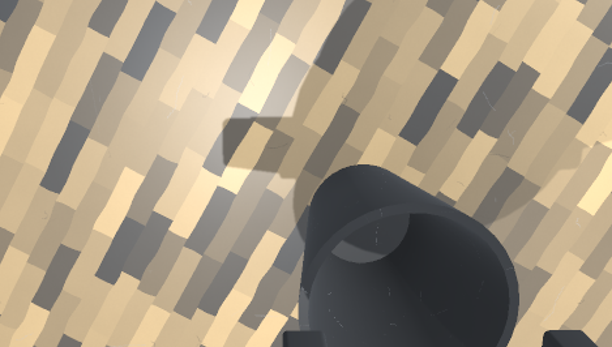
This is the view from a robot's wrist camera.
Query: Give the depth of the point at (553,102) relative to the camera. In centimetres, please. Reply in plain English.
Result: 28.5 centimeters.
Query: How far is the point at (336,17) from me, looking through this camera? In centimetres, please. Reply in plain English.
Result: Close to 27.1 centimeters.
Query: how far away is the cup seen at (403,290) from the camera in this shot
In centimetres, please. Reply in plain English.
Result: It's about 26.3 centimeters away.
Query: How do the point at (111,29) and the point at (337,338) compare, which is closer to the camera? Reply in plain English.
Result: Going with the point at (337,338).
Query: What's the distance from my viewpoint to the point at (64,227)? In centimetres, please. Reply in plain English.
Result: The depth is 28.3 centimeters.
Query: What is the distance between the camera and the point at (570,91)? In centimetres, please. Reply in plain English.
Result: Looks like 28.5 centimeters.
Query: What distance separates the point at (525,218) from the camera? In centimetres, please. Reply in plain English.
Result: It's about 29.6 centimeters away.
